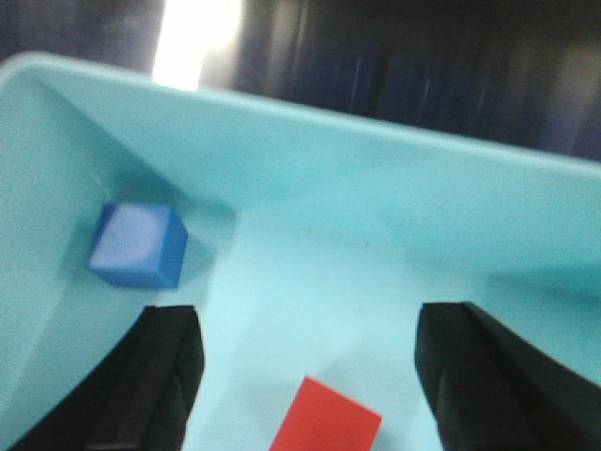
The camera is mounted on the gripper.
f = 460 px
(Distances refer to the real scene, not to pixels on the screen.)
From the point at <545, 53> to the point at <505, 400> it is 0.323 metres.
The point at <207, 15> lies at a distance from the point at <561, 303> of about 0.306 metres.
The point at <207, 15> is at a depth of 0.354 metres.
